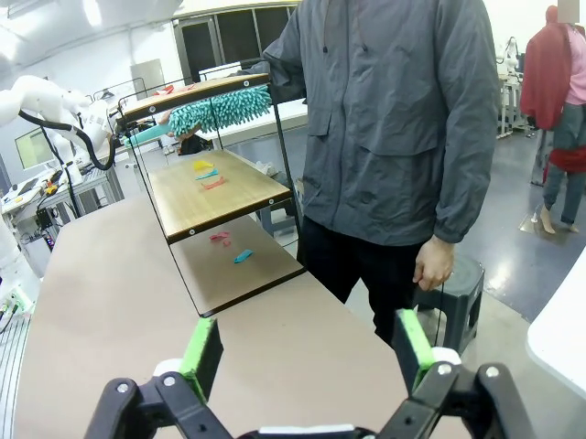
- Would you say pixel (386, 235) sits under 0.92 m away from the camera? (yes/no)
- Yes
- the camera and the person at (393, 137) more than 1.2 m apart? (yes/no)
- No
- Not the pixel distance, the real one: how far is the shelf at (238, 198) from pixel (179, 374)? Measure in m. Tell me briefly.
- About 0.431 m apart.
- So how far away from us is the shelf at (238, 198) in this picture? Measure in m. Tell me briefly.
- That's 0.516 m.
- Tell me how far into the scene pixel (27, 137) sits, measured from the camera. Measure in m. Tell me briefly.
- 2.190 m or so.
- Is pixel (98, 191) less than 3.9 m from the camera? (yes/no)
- Yes
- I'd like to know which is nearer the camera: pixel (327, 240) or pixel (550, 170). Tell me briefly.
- It's pixel (327, 240).
